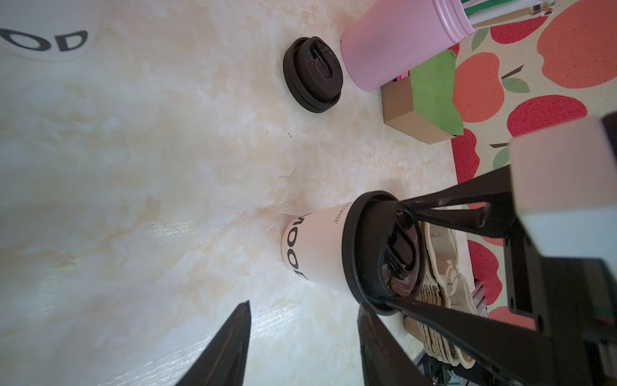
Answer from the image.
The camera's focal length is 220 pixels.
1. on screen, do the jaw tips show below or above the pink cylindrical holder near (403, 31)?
below
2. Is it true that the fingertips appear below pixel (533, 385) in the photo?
no
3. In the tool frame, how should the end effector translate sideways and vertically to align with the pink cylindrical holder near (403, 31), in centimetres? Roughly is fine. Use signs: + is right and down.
[13, -13]
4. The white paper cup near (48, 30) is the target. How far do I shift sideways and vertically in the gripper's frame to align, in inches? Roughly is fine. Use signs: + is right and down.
[-6, -4]
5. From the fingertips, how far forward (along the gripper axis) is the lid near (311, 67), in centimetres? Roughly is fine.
23
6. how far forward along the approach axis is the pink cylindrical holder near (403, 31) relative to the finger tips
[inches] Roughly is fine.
11
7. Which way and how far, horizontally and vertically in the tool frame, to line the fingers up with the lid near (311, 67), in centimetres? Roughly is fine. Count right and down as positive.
[1, -9]
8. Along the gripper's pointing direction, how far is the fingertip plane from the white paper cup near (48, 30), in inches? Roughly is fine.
3
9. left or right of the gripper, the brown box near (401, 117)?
right
